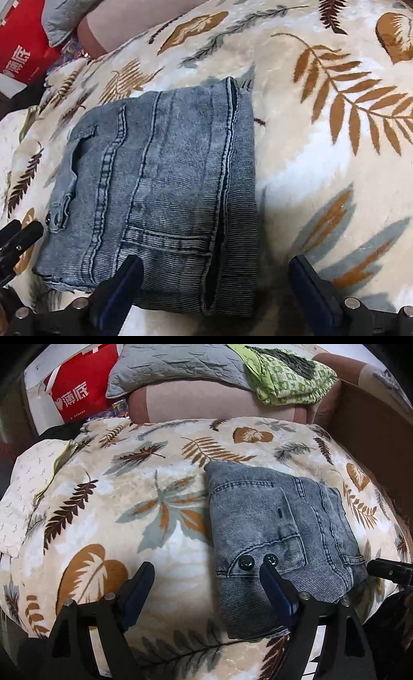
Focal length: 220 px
Quick check: how far is the blanket at (372, 165) from the pants at (166, 190)?
15.2 centimetres
Estimate the camera's range to the blanket at (372, 165).
12.8 centimetres
The surface at (78, 148) from the surface at (365, 195), distance?
26.5 centimetres
From the camera, how far is the pants at (166, 190)?
15.7 centimetres
How much distance separates the camera from the surface at (193, 70)?
26.4 centimetres
